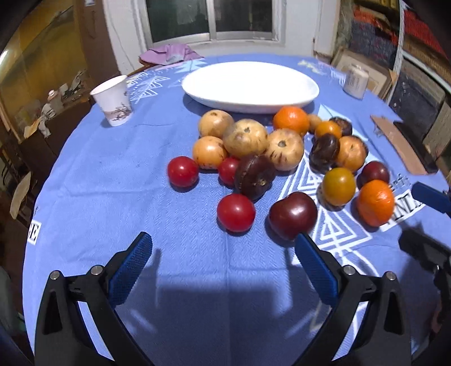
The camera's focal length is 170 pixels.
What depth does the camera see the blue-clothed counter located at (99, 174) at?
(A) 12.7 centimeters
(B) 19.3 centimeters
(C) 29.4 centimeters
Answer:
(B)
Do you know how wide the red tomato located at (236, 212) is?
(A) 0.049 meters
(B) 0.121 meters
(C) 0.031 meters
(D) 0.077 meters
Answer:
(C)
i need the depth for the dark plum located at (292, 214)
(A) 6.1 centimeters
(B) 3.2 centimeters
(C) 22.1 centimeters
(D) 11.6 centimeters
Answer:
(D)
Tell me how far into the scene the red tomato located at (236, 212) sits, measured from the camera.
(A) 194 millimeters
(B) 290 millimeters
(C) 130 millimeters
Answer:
(C)
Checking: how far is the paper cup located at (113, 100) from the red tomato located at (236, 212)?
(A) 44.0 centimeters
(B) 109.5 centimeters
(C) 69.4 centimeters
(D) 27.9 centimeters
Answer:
(D)
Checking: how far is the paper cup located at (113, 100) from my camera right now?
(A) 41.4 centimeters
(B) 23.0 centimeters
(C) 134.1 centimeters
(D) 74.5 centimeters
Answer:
(B)
